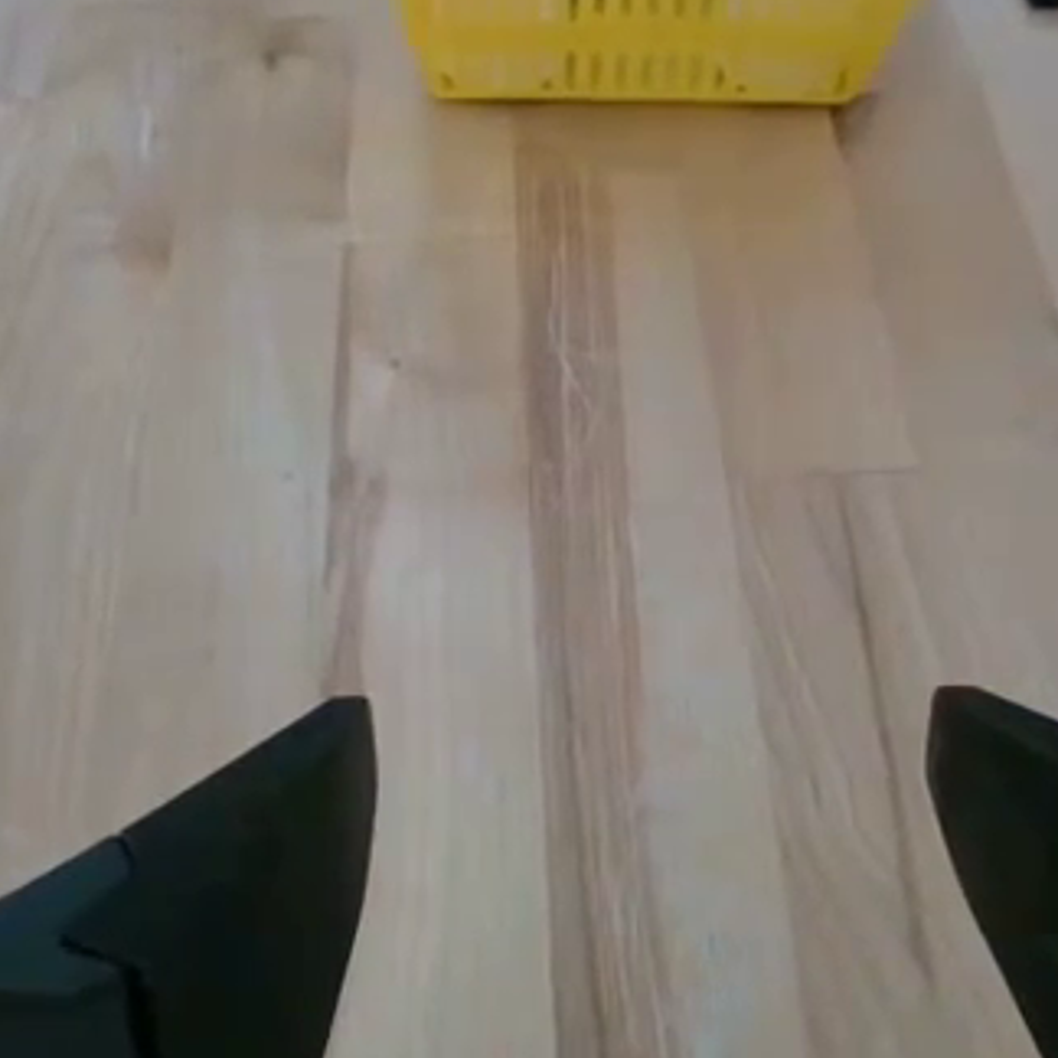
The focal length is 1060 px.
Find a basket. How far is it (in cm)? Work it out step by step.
Position in the image: (550, 21)
Edges: (406, 22), (902, 22)
Span in the image = 902 - 406 = 496 px
Real span ≈ 13.3 cm
Distance = focal length * real span / span in the image = 1060 * 13.3 / 496 = 28.4 cm
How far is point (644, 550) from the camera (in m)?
0.24
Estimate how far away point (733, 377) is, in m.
0.27
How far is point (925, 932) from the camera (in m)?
0.20
